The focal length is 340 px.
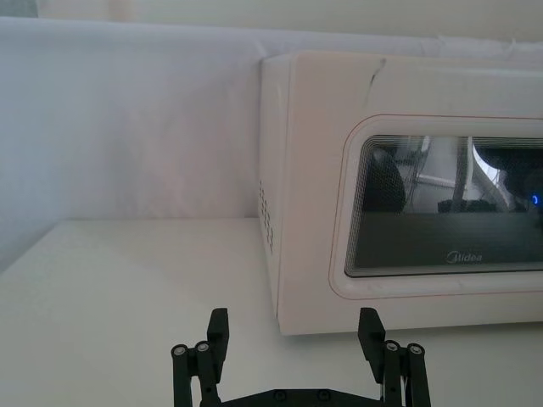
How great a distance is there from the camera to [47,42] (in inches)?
17.88

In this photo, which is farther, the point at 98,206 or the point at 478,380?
the point at 98,206

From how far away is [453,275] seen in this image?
12.12 inches

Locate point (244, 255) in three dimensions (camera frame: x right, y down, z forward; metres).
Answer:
(-0.042, 0.073, 0.475)

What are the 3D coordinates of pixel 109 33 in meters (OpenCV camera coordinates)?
(-0.226, -0.235, 0.458)

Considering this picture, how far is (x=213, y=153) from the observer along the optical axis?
53.6 cm

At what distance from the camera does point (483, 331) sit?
347 mm

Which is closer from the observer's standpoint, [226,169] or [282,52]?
[282,52]

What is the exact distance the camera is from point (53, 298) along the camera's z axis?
37.2 centimetres

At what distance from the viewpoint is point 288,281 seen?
0.288 meters

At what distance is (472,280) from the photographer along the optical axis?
30.8 cm

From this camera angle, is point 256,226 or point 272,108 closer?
point 272,108

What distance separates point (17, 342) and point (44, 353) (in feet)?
0.109

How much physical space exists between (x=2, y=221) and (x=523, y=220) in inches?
27.50

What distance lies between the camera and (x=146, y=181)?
540mm

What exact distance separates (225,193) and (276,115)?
260 mm

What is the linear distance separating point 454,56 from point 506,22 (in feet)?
0.729

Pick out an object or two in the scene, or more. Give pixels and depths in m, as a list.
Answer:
- door (441,204): 0.285 m
